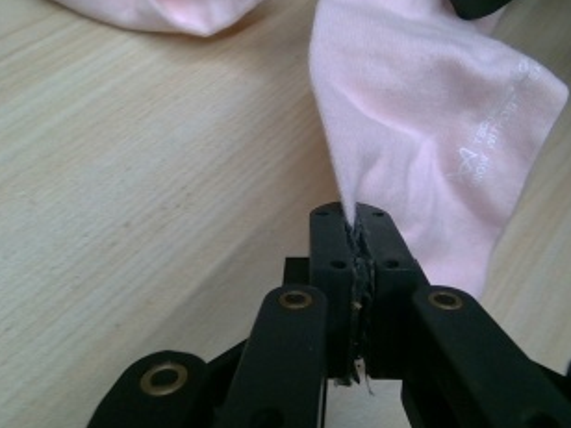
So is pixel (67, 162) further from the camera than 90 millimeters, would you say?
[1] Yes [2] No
1
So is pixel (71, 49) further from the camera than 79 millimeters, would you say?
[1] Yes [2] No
1
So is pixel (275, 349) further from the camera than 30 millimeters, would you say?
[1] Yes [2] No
1
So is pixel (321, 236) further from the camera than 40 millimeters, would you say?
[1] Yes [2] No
1
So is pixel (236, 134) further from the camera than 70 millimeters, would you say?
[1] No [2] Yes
2
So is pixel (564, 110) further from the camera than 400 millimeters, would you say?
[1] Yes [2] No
2
